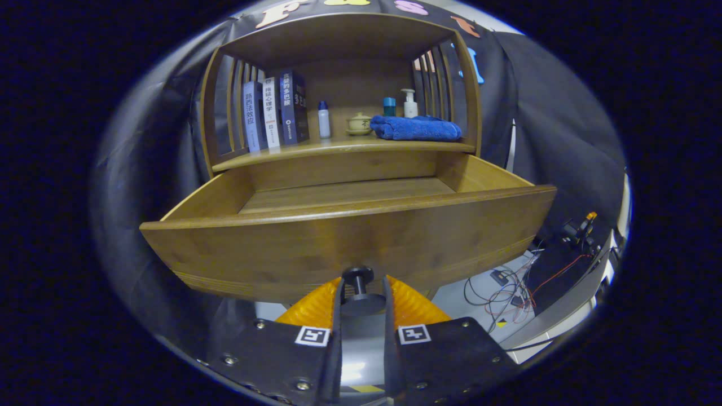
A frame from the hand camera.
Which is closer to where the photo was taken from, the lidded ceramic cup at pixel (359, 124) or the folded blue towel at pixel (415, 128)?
folded blue towel
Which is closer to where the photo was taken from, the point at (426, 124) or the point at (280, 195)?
point at (426, 124)
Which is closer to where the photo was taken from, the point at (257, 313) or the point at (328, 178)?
point at (328, 178)
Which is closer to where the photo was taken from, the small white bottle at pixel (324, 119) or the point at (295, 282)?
point at (295, 282)
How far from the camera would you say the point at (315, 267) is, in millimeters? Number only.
137
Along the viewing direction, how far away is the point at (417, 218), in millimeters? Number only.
123
